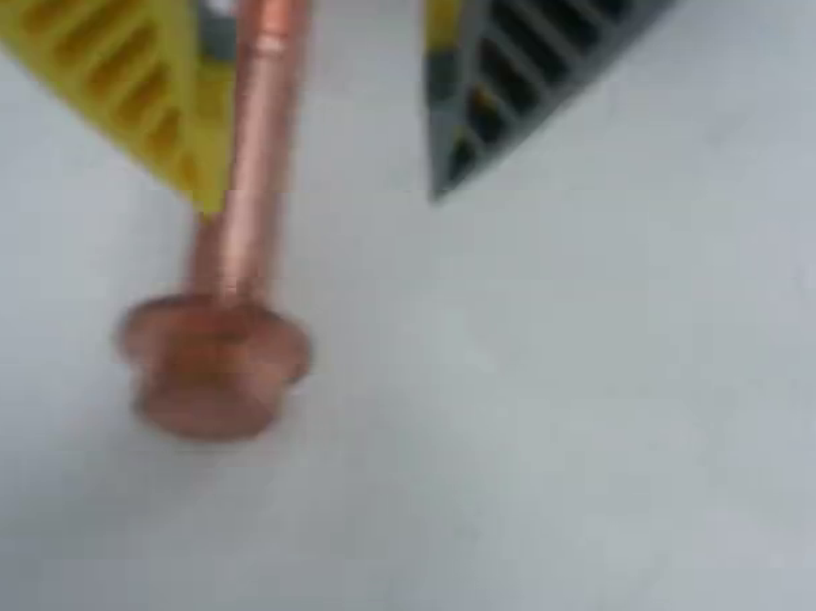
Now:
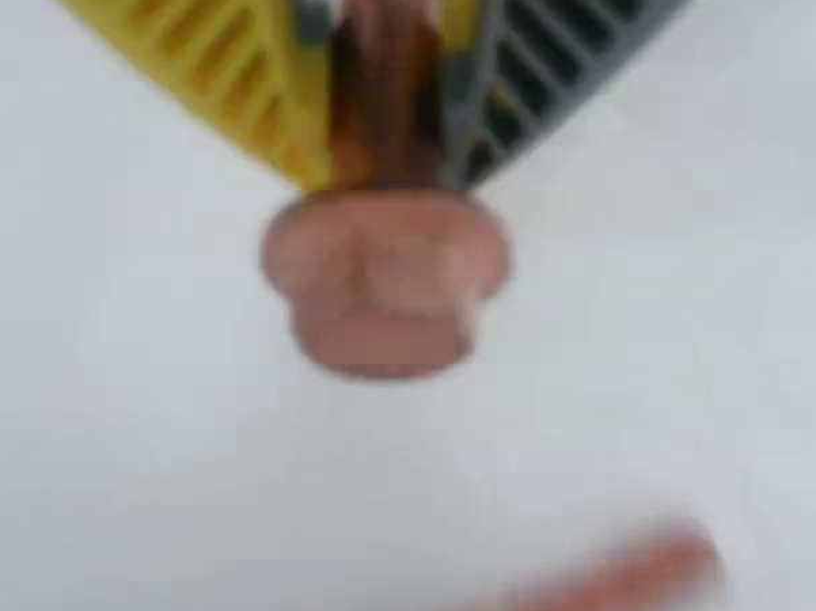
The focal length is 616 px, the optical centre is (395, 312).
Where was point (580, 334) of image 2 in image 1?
[683, 144]
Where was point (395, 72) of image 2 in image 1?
moved
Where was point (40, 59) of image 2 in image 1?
out of view
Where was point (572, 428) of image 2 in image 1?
[662, 267]
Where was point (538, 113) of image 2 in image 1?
on the gripper
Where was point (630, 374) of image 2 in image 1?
[743, 197]
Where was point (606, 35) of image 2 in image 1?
on the gripper
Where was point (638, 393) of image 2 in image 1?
[751, 222]
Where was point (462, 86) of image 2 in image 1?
on the gripper
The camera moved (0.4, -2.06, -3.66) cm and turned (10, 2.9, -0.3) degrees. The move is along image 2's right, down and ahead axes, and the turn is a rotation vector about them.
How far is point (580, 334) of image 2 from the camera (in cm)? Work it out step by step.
Same point in image 1: (683, 144)
Lens distortion: small
With the camera's turn undone = (683, 144) rotated by (-10, -2.9, 0.3) degrees = (638, 259)
Parallax in y = 259 - 334 = -75 px
Pixels from centre = 259 - 312 = -53 px
Depth = (focal length * move down - pixels from centre * move ahead) / parallax = (616 * (-2.06) - (-53) * (-3.66)) / (-75) = (-1268.96 - 193.98) / (-75) = -1462.94 / (-75) = 19.5 cm
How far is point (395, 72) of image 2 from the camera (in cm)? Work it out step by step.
Same point in image 1: it moved, so can't triangulate
Depth by eye ≈ 8.4 cm
